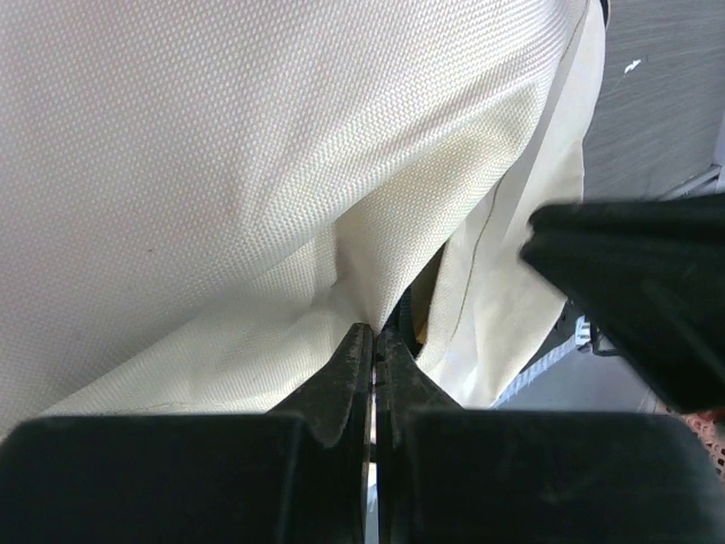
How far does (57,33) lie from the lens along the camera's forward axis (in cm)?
9.5

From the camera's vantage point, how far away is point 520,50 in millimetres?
125

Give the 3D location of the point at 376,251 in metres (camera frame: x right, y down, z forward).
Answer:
(0.004, -0.006, 0.139)

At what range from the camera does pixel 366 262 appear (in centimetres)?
14.3

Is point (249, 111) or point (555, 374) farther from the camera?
point (555, 374)

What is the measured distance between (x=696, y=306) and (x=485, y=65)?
0.094 meters

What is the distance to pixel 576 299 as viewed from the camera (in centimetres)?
15.9

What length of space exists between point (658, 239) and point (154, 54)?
14.5cm

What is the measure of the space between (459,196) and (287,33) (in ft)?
0.198

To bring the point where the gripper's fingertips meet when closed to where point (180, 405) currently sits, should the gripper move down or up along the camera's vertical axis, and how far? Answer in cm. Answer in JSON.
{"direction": "down", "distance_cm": 2.3}

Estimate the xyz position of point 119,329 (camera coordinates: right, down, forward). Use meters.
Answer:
(-0.056, 0.013, 0.115)

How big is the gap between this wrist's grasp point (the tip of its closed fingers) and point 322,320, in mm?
21

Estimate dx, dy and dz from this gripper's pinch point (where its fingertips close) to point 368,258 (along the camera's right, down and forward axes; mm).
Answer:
(-1, -23, -7)

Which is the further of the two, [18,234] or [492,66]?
[492,66]

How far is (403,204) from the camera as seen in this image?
0.134 m

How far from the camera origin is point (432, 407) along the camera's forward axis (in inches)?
3.21

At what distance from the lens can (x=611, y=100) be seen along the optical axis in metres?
0.417

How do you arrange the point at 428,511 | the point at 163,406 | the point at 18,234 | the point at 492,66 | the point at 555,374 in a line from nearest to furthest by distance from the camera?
the point at 428,511
the point at 18,234
the point at 492,66
the point at 163,406
the point at 555,374

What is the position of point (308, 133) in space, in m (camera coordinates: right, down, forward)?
(-0.012, -0.030, 0.107)

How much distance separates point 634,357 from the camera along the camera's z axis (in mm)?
162

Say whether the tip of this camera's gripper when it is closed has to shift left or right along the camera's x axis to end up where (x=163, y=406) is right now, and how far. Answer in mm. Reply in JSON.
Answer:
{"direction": "left", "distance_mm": 64}

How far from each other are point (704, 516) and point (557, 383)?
554 mm

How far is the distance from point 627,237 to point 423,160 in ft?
0.236

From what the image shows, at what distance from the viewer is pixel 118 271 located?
109mm

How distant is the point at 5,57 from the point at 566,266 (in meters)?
0.149

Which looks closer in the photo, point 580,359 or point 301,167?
point 301,167

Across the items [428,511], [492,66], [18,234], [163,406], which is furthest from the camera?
[163,406]
